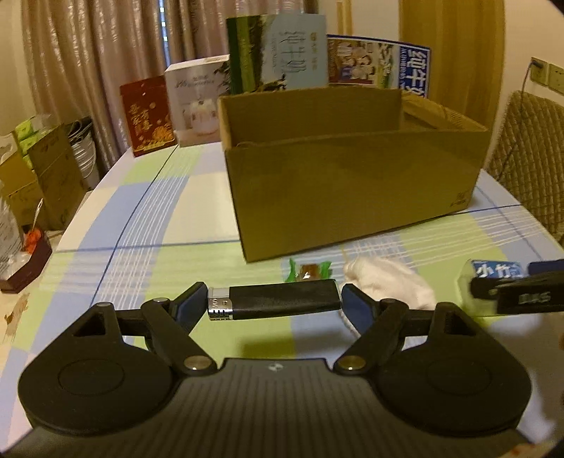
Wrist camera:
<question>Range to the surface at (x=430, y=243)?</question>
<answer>28.4 centimetres</answer>
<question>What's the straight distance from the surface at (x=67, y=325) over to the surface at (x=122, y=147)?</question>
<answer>147.8 centimetres</answer>
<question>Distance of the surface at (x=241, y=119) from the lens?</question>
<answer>38.5 centimetres</answer>
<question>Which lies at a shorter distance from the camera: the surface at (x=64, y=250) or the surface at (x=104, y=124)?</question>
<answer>the surface at (x=64, y=250)</answer>
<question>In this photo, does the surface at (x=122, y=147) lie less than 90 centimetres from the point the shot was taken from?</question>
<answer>nope</answer>
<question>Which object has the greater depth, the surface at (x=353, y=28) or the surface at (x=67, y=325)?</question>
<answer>the surface at (x=353, y=28)</answer>
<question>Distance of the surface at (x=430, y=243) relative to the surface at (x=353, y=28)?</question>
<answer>91.7 centimetres</answer>
